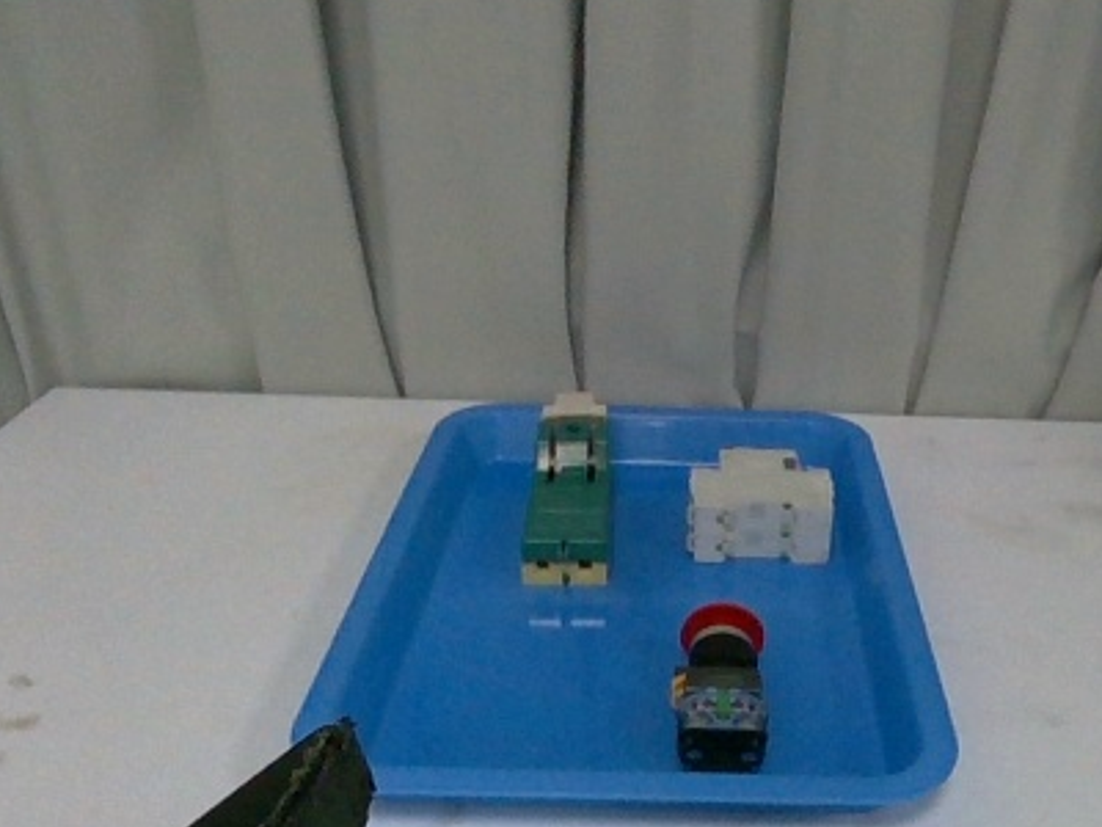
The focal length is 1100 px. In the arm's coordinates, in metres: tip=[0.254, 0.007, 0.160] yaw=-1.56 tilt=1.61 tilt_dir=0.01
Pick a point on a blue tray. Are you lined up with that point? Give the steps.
Blue tray: at (475, 682)
Spot straight below the gripper: below the picture
Gap right in the picture ≈ -0.100 m
Gap up in the picture ≈ 0.327 m
Picture right, in the arm's axes = (cos(yaw), sin(yaw)) = (cos(-1.56), sin(-1.56)) = (0.011, -1.000)
Picture up, in the arm's axes = (-sin(yaw), cos(yaw)) = (1.000, 0.011)
Move = gap right × picture right + gap up × picture up = -0.100 × (0.011, -1.000) + 0.327 × (1.000, 0.011) = (0.326, 0.104) m
Target = tip + move = (0.254, 0.007) + (0.326, 0.104) = (0.580, 0.111) m
Distance to move = √(0.326² + 0.104²) = 0.342 m
Lined up (within 0.02 m)? 0.342 ≥ 0.02, so no
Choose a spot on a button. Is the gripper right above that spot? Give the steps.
Button: at (725, 687)
Spot straight below the gripper: below the picture
Gap right in the picture ≈ 0.012 m
Gap up in the picture ≈ 0.288 m
Picture right, in the arm's axes = (cos(yaw), sin(yaw)) = (cos(-1.56), sin(-1.56)) = (0.011, -1.000)
Picture up, in the arm's axes = (-sin(yaw), cos(yaw)) = (1.000, 0.011)
Move = gap right × picture right + gap up × picture up = 0.012 × (0.011, -1.000) + 0.288 × (1.000, 0.011) = (0.288, -0.009) m
Target = tip + move = (0.254, 0.007) + (0.288, -0.009) = (0.542, -0.002) m
Distance to move = √(0.288² + (-0.009)²) = 0.288 m
Lined up (within 0.02 m)? 0.288 ≥ 0.02, so no
